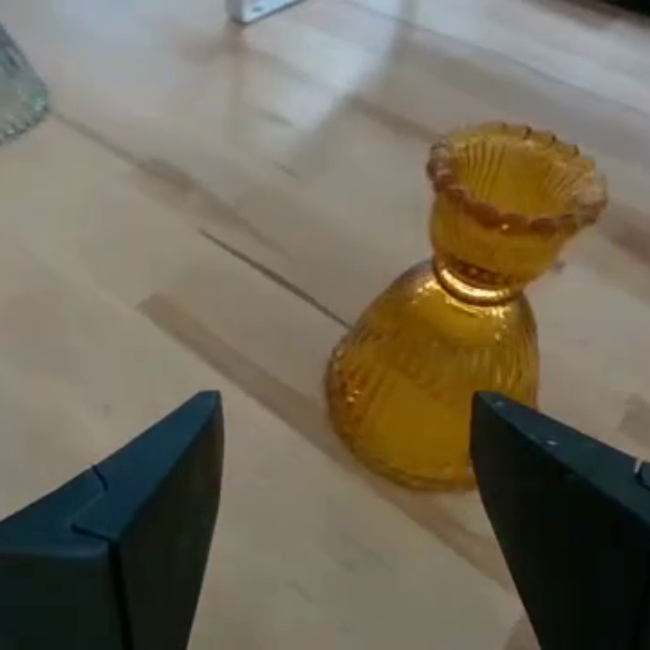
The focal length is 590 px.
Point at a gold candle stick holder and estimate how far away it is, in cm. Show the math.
Pixel: (437, 343)
Opposite edges: (387, 475), (553, 134)
Size in pixels = √((553 - 387)² + (475 - 134)²) = 379 px
True size ≈ 10.4 cm
Distance = focal length × true size / size in pixels = 590 × 10.4 / 379 = 16.2 cm
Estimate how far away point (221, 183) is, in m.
0.263
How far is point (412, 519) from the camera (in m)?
0.171
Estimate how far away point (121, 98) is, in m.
0.303
